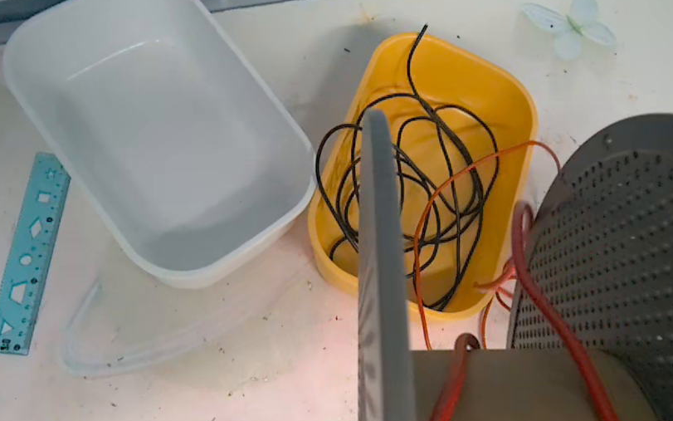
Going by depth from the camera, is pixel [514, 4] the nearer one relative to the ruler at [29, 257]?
no
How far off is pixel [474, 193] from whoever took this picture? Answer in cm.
about 54.6 centimetres
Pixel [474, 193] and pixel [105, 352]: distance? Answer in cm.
about 35.2 centimetres
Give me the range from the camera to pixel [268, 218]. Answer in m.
about 0.507 metres
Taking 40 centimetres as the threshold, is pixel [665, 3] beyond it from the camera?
yes
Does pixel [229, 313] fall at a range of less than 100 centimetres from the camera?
yes
